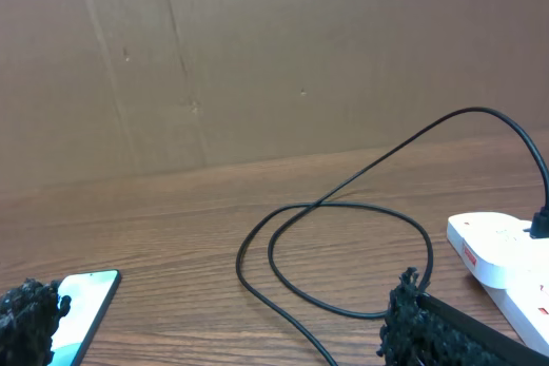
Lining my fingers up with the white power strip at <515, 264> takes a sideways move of 21.6cm right.
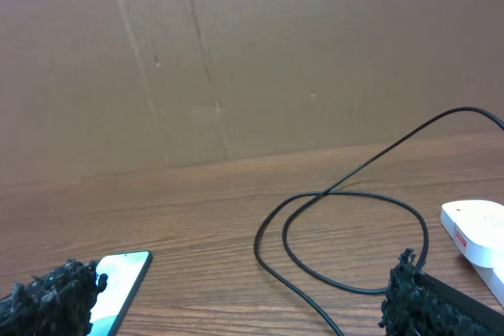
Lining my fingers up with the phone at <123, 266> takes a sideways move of 16.1cm left.
